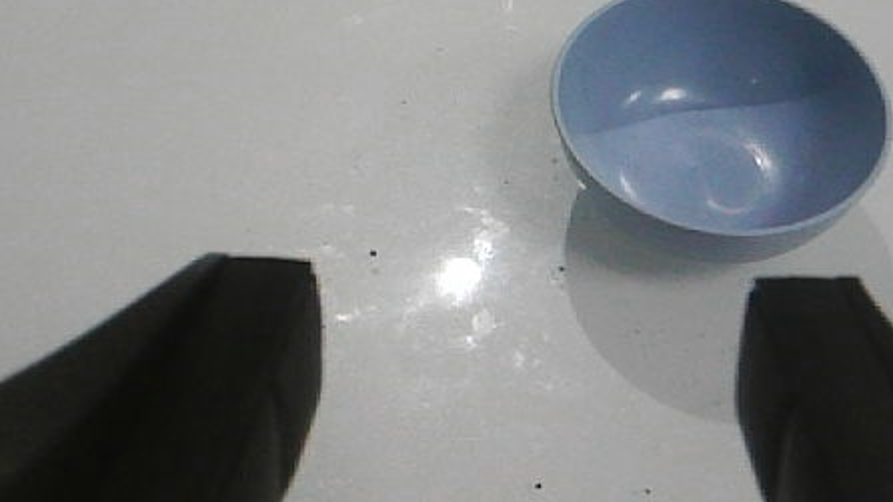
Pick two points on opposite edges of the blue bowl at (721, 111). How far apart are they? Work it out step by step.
True span: about 13.3 cm
Edges: (553, 91), (888, 128)
Span in pixels = sqrt((888 - 553)^2 + (128 - 91)^2) = 337 px
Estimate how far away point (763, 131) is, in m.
0.444
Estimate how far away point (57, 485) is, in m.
0.074
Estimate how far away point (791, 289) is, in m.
0.108
